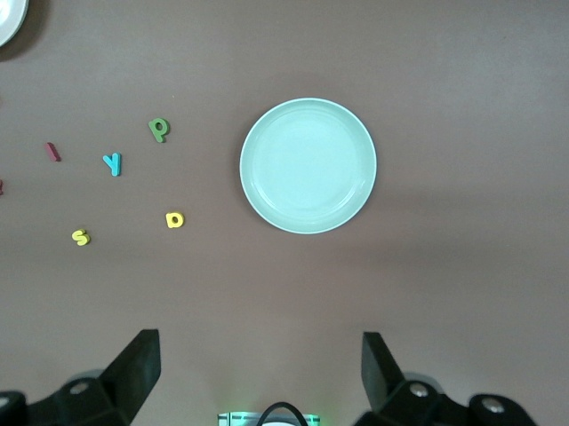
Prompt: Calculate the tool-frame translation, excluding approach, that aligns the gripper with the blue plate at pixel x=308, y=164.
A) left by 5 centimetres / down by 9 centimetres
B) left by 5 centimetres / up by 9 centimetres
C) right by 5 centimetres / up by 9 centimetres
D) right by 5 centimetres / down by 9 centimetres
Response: C

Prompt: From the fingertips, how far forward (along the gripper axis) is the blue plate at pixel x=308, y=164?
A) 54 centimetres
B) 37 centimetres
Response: B

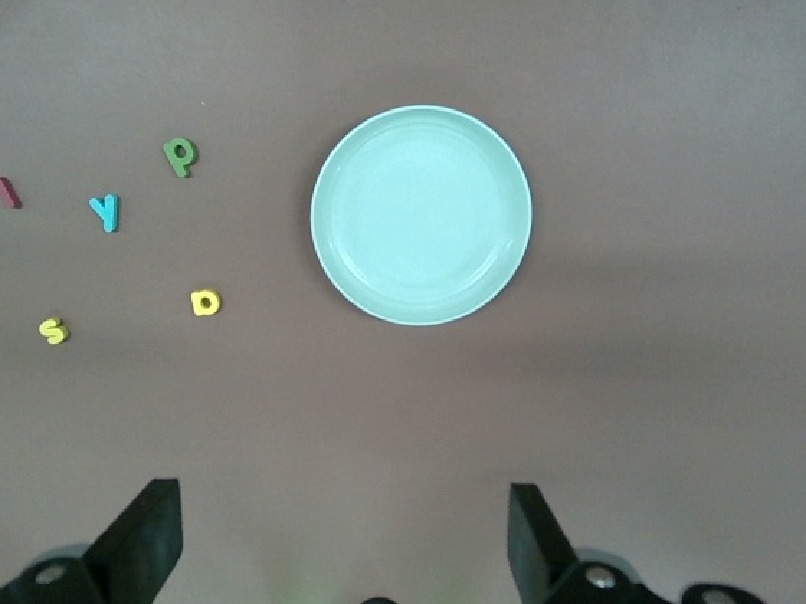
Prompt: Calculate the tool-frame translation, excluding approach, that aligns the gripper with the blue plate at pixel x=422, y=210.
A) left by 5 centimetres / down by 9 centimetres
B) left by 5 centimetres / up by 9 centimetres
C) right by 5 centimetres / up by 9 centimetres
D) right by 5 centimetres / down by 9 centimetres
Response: C

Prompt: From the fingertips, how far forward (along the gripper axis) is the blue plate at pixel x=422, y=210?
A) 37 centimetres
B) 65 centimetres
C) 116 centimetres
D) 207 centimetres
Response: A

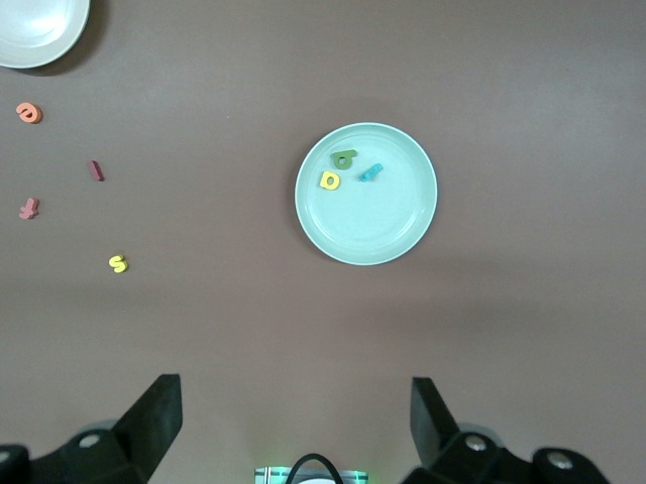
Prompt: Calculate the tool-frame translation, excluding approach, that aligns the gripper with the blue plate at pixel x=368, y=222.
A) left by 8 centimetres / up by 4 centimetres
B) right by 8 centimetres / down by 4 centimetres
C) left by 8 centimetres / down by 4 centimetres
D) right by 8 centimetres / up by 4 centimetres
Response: D

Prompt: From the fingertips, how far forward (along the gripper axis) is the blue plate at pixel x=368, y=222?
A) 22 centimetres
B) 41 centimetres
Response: B

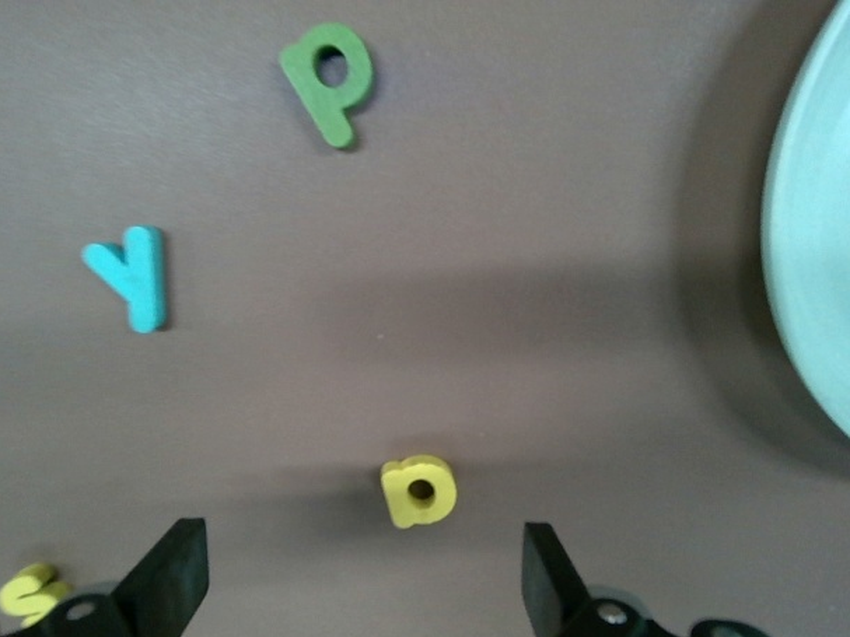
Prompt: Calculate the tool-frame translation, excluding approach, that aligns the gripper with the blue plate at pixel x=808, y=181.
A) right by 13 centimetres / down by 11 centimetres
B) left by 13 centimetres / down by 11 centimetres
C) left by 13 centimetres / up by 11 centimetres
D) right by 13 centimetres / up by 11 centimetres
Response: D

